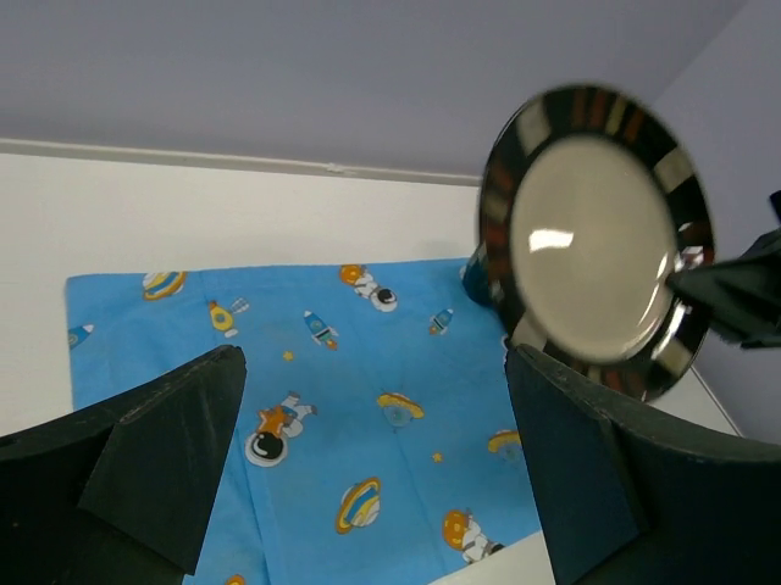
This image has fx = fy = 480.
The plate at (594, 238) is located 26 cm from the end effector's fingertips.
